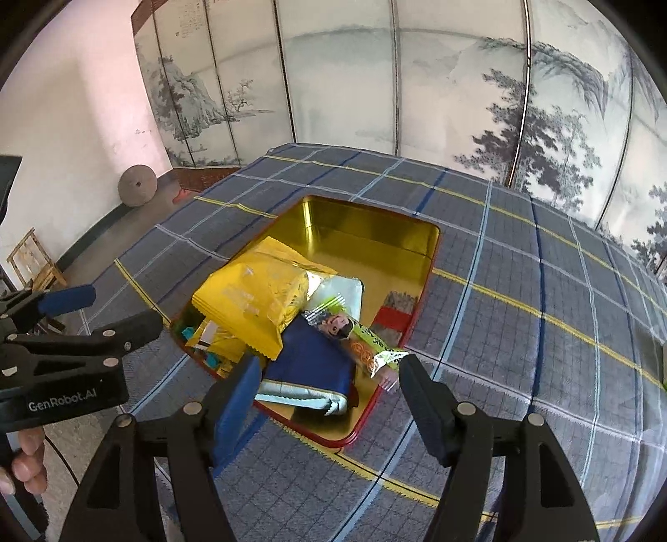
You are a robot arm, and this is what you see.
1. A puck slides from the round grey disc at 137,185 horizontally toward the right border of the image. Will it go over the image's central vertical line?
Yes.
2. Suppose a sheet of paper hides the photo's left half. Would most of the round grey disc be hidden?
Yes.
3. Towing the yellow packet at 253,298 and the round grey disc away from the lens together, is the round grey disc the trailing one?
No.
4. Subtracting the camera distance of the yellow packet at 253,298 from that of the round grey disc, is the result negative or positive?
Positive.
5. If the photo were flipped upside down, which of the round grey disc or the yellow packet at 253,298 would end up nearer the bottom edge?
The round grey disc.
